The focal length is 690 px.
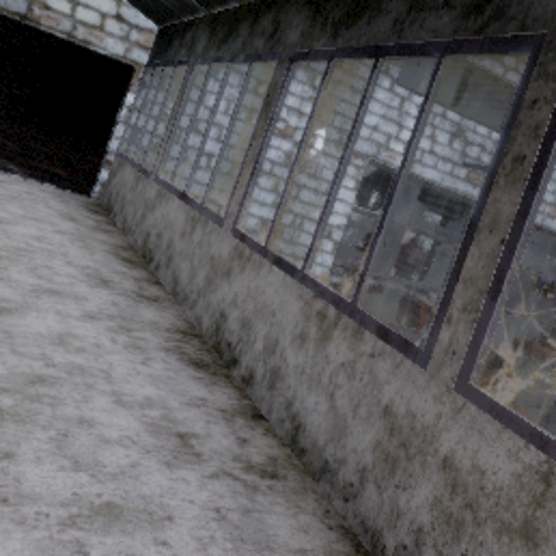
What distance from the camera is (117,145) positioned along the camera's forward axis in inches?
450

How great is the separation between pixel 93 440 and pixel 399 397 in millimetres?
1371

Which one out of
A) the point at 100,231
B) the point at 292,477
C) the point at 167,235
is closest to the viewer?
the point at 292,477

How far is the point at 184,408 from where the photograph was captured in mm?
3990

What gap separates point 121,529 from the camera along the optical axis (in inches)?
105

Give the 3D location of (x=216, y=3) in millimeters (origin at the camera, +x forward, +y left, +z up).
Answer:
(7761, 639, 3090)

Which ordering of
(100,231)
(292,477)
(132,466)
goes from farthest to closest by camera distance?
(100,231)
(292,477)
(132,466)

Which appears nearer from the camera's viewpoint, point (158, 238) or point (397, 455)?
point (397, 455)

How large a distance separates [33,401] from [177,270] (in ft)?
10.5

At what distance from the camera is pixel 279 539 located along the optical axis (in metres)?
2.89

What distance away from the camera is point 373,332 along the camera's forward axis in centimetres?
338

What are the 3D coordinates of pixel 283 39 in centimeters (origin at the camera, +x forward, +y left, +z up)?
(569, -7, 199)

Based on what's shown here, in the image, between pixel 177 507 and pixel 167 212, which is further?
pixel 167 212

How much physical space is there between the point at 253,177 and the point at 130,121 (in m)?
6.48

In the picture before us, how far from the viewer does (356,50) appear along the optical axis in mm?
4370

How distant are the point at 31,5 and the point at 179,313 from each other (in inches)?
266

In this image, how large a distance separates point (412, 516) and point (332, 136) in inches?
411

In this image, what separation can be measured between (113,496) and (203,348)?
2.42m

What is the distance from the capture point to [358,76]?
12.4 m

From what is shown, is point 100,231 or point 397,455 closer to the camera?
point 397,455

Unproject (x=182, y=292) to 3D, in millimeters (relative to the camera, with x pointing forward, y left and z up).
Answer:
(6362, 793, -101)

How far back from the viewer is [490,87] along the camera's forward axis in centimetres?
2223

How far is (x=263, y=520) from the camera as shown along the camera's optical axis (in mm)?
3015
